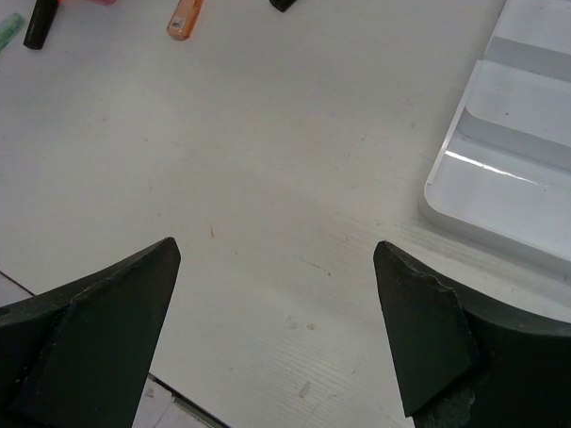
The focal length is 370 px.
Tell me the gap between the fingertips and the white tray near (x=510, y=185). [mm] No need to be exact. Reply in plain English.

Straight-line range from the fingertips to the white tray near (x=510, y=185): 255 mm.

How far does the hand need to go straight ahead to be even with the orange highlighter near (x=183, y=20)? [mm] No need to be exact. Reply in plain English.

Along where the gripper points, the separation between its tips and the orange highlighter near (x=183, y=20) is 350 mm.

